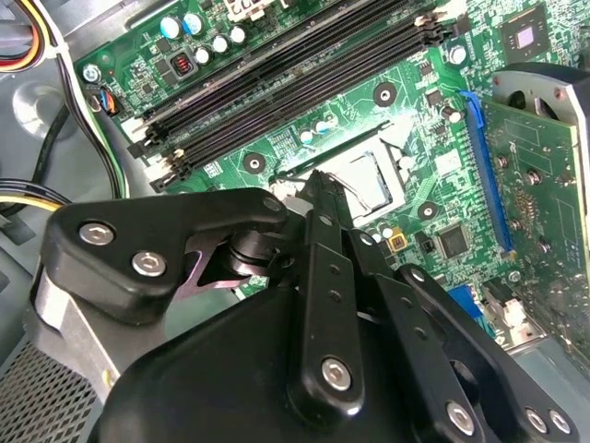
Q1. Depth to the surface at (461, 332), please. [centimeters] Use a full sentence.
A1. Along the camera's viewing axis, the surface at (461, 332) is 10.4 cm out.

Q2. Could you check which is nearer to the camera, the surface at (315, 92) or the surface at (442, 404)? Use a full sentence.
A2. In the comparison between the surface at (315, 92) and the surface at (442, 404), the closer to the camera is the surface at (442, 404).

Q3. Which is the more faraway one, the surface at (169, 296) or the surface at (31, 168)? Use a full sentence.
A3. Of the surface at (169, 296) and the surface at (31, 168), the one farther from the camera is the surface at (31, 168).

Q4. whether the surface at (431, 341) is farther from the viewer than the surface at (527, 239)
Return a boolean.
A4. False

